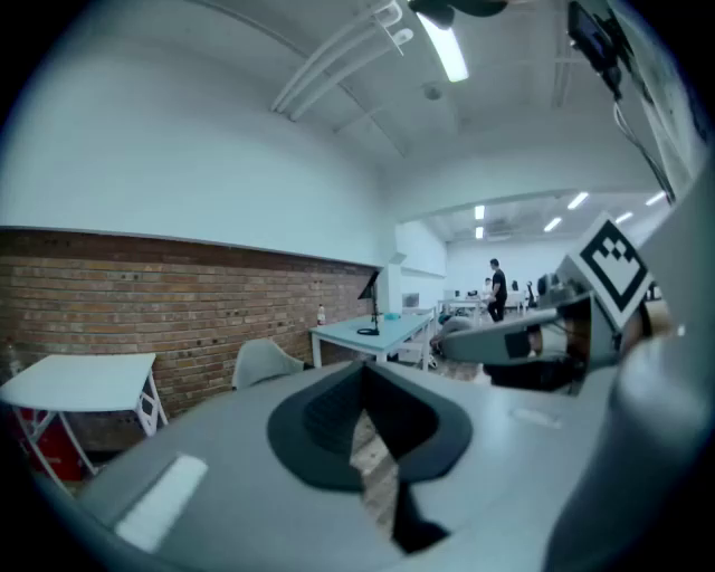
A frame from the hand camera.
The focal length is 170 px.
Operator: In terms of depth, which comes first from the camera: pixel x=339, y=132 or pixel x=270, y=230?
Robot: pixel x=270, y=230
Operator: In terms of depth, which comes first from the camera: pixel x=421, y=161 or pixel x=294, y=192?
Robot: pixel x=294, y=192
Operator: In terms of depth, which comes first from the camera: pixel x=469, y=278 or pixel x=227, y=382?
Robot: pixel x=227, y=382
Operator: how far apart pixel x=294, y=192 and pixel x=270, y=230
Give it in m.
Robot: 0.44
